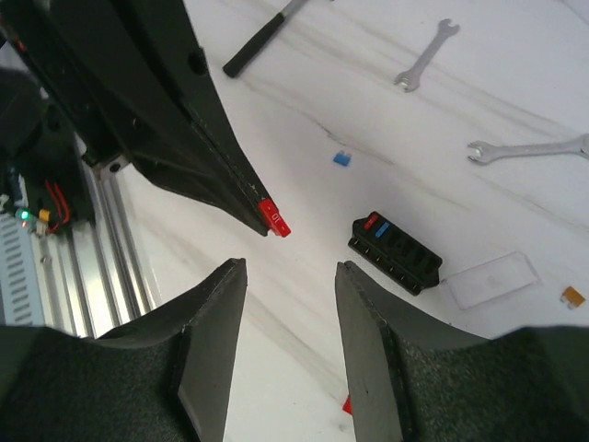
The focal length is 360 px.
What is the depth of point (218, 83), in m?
0.52
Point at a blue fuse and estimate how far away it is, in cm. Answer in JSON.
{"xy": [341, 158], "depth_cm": 46.0}
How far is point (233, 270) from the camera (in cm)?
12.4
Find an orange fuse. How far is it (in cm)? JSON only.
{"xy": [573, 296], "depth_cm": 38.1}
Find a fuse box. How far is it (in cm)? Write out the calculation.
Position in the image: (395, 251)
Edges: (382, 271), (409, 235)
Span in pixels = √((409 − 382)² + (271 − 235)²) = 45 px
True span ≈ 4.8 cm
Distance = focal length × true span ÷ span in pixels = 360 × 4.8 ÷ 45 = 38.4 cm
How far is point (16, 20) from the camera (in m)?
0.12
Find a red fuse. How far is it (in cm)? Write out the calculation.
Position in the image: (274, 216)
Edges: (262, 200), (285, 237)
Span in pixels = √((285 − 262)² + (237 − 200)²) = 44 px
True span ≈ 2.0 cm
Distance = focal length × true span ÷ span in pixels = 360 × 2.0 ÷ 44 = 16.4 cm
